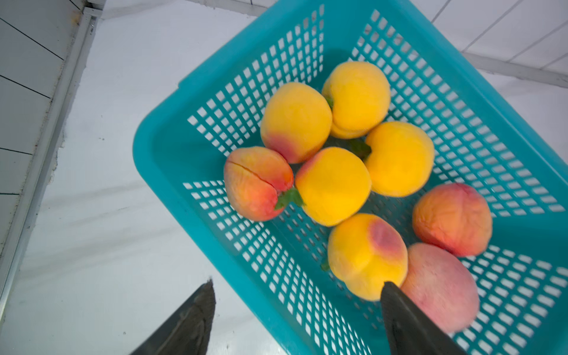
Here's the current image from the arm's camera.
Query: In a mirrored copy of this image, which would be further left, the wrinkled orange-yellow toy peach near (367, 256) or the pink-orange peach near (259, 175)?
(1) the pink-orange peach
(2) the wrinkled orange-yellow toy peach
Result: (2) the wrinkled orange-yellow toy peach
Query: Suppose the pink-orange peach near (259, 175) gets packed so it sits right over the wrinkled orange-yellow toy peach near (367, 256). In the photo, does the pink-orange peach near (259, 175) move right or left?
(1) left
(2) right
Result: (2) right
Query: Going from the bottom of the image toward the top, which do you get to later: the pink-orange peach near (259, 175) or the wrinkled orange-yellow toy peach near (367, 256)?
(1) the pink-orange peach
(2) the wrinkled orange-yellow toy peach
Result: (1) the pink-orange peach
